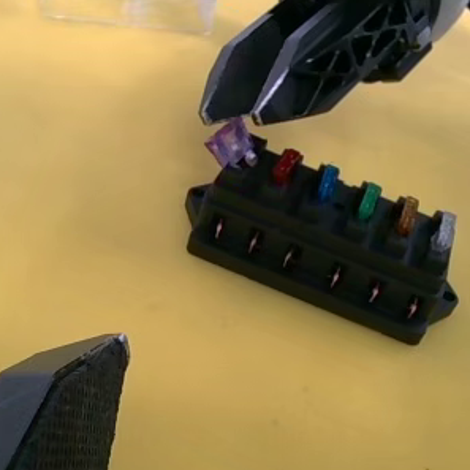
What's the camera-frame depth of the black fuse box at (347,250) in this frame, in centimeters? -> 22.8 centimeters
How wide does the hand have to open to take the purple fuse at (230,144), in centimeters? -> 1.5 centimeters
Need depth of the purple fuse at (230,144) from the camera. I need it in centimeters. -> 23.1 centimeters
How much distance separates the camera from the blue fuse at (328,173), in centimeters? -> 23.4 centimeters
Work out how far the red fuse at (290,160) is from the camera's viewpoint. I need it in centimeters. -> 23.3 centimeters
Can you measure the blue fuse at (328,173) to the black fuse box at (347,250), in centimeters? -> 3.1 centimeters
